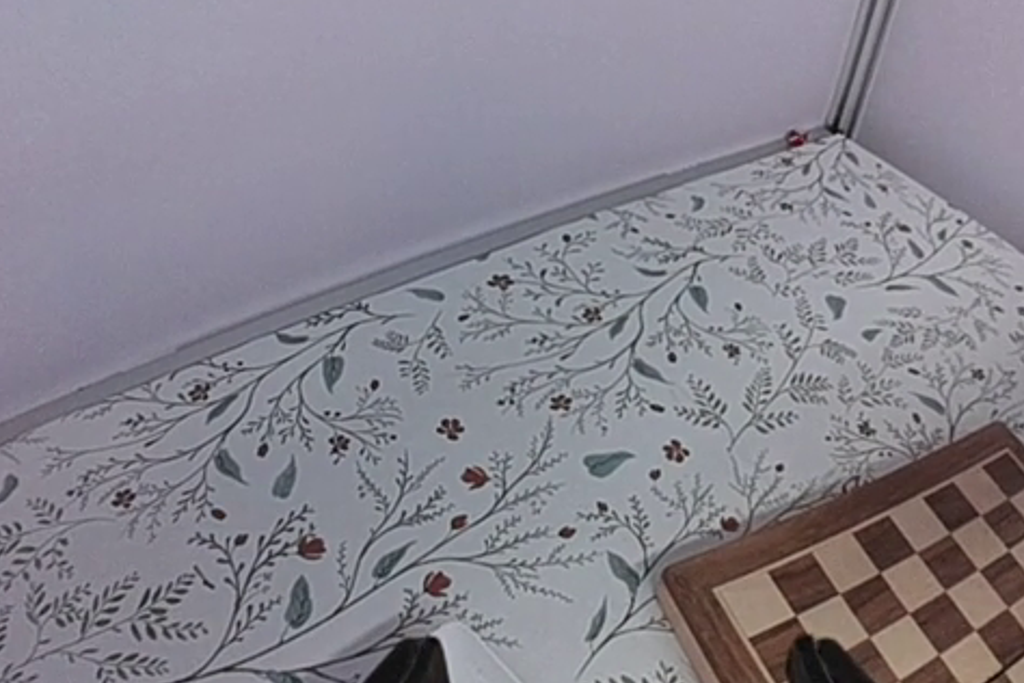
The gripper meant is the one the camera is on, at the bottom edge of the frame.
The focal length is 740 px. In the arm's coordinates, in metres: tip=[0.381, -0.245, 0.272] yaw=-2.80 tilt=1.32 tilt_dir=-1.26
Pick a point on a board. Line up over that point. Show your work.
Board: at (955, 571)
Spot straight below the gripper: below the picture
Offset right in the picture ≈ 0.234 m
Offset up in the picture ≈ 0.154 m
Picture right, in the arm's axes = (cos(yaw), sin(yaw)) = (cos(-2.80), sin(-2.80)) = (-0.942, -0.335)
Picture up, in the arm's axes = (-sin(yaw), cos(yaw)) = (0.335, -0.942)
Move = offset right × picture right + offset up × picture up = 0.234 × (-0.942, -0.335) + 0.154 × (0.335, -0.942) = (-0.169, -0.223) m
Target = tip + move = (0.381, -0.245) + (-0.169, -0.223) = (0.212, -0.468) m
Length of the move = √((-0.169)² + (-0.223)²) = 0.280 m
Already lined up (within 0.02 m)? 0.280 ≥ 0.02, so no
